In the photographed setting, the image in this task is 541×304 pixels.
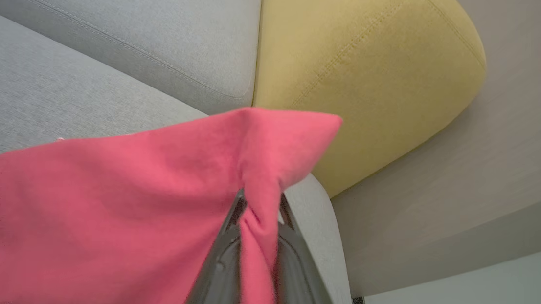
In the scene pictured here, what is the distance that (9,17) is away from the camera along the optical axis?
13.78 inches

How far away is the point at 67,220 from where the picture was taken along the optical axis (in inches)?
4.79

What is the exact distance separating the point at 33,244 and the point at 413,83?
50.9 cm

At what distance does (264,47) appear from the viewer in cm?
68.6

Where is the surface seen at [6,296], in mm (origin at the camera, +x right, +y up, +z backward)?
(-145, -79, -110)

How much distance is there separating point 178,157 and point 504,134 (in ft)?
1.758

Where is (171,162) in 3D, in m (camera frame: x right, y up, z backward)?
(-0.052, -0.005, -0.124)

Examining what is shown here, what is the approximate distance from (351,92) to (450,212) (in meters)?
0.286

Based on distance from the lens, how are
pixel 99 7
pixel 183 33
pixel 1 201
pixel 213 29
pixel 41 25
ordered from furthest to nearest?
1. pixel 213 29
2. pixel 183 33
3. pixel 99 7
4. pixel 41 25
5. pixel 1 201

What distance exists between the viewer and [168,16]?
1.716ft

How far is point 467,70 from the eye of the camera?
0.436m

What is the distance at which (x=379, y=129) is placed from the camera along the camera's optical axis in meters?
0.491

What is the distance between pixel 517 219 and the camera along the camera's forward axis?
388 millimetres

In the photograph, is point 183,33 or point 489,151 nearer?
point 489,151

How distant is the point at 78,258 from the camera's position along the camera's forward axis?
116 mm

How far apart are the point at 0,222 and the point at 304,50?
0.460m

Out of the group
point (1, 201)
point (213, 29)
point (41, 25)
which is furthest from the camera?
point (213, 29)

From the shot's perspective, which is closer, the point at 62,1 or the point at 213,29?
the point at 62,1

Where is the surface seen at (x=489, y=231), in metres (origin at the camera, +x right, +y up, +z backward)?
(0.377, -0.136, -0.410)

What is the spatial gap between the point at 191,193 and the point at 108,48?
42.9 cm

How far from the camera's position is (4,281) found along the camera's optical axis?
11.3 centimetres

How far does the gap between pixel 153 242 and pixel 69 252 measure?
0.050 meters
